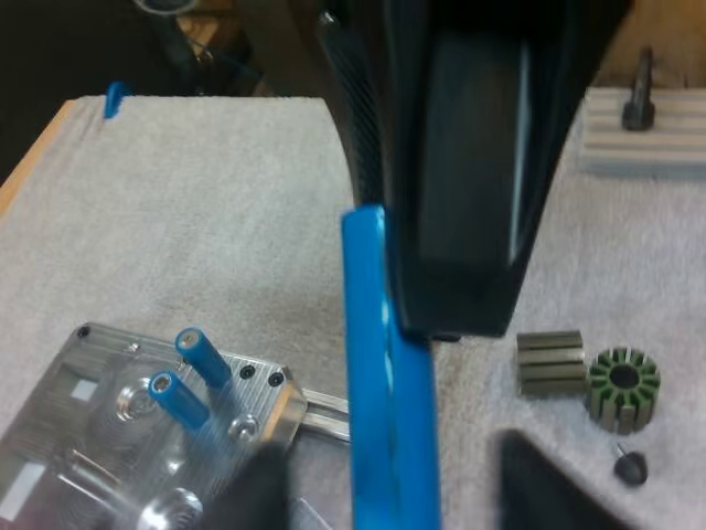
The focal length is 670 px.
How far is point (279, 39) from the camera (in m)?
1.58
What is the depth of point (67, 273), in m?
0.62
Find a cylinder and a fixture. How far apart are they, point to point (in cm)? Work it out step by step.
Cylinder: at (181, 402), depth ≈ 40.3 cm
Fixture: at (98, 463), depth ≈ 42.5 cm
Offset across the image ≈ 7.1 cm
Depth offset = 42.5 − 40.3 = 2.2 cm
Straight-line distance = √(offset across the image² + depth offset²) = √(7.1² + 2.2²) = 7.4 cm
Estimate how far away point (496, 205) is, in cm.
13.3
